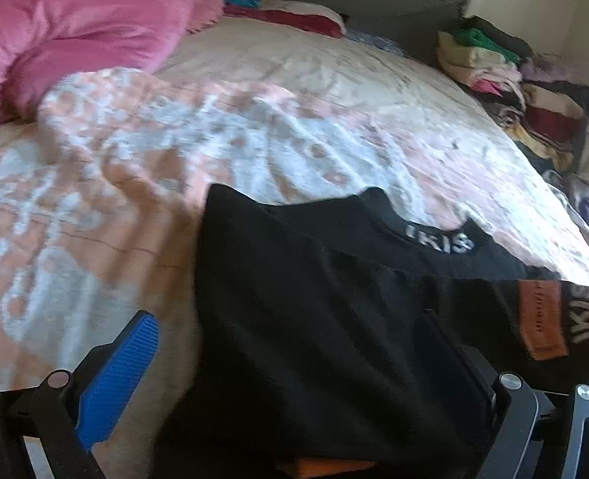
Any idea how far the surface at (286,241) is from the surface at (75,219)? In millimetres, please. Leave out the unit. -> 153
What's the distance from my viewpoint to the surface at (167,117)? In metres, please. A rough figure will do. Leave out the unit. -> 0.33
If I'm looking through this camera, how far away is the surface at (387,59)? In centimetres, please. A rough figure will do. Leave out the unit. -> 113
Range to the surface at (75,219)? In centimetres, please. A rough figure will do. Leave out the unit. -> 19
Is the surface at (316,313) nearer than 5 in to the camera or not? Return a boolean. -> False
